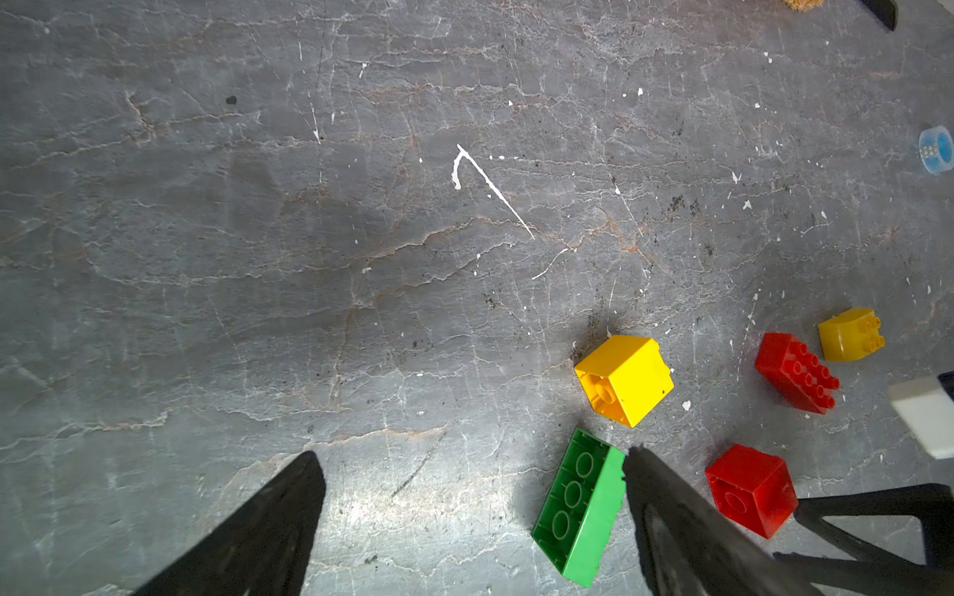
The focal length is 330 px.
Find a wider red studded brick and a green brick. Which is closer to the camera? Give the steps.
Wider red studded brick: at (786, 363), depth ≈ 25.4 cm
Green brick: at (584, 501), depth ≈ 17.8 cm
Depths: 17.8 < 25.4
Closer to the camera: green brick
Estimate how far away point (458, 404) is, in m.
0.18
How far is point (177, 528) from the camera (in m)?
0.14
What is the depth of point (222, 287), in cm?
15.1
